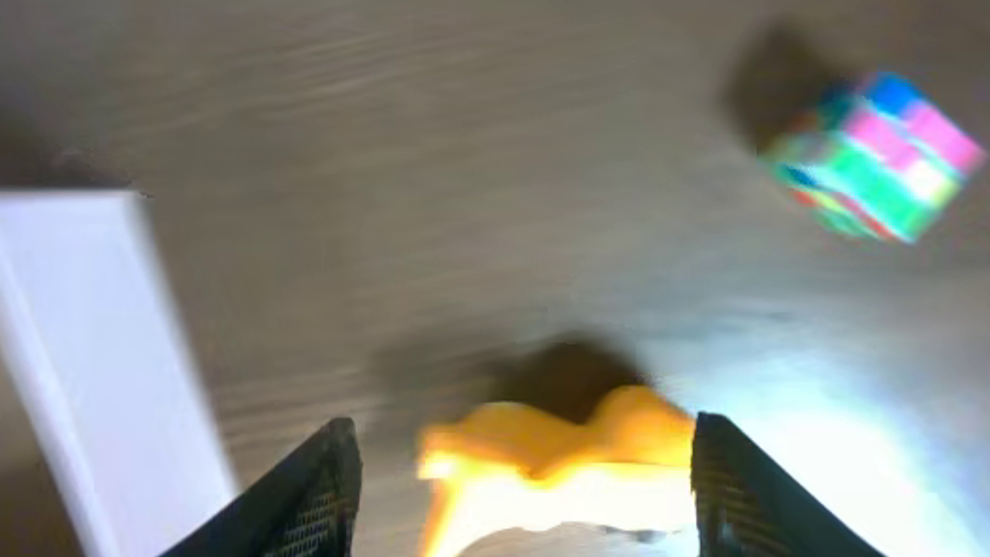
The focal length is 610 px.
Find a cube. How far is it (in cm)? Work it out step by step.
Position in the image: (874, 160)
Edges: (819, 219), (926, 101)
Span in the image = sqrt((926 - 819)^2 + (219 - 101)^2) = 159 px
Physical span: about 8.0 cm
Distance = focal length * physical span / span in the image = 610 * 8.0 / 159 = 30.7 cm
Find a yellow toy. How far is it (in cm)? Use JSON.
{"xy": [526, 471], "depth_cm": 27.9}
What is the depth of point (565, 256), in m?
0.338
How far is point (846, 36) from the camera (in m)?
0.337
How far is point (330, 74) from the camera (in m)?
0.326
